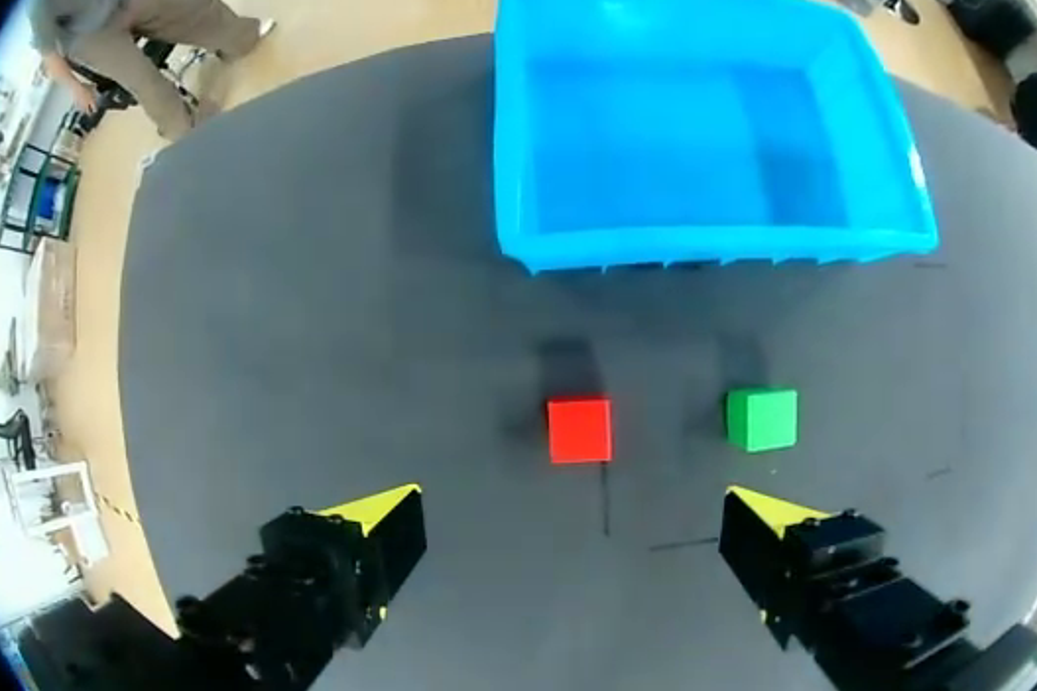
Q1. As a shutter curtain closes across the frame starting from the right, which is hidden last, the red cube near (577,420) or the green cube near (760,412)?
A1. the red cube

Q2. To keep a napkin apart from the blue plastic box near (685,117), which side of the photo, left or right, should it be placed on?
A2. left

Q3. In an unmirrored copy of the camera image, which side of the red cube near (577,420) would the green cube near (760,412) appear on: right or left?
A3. right

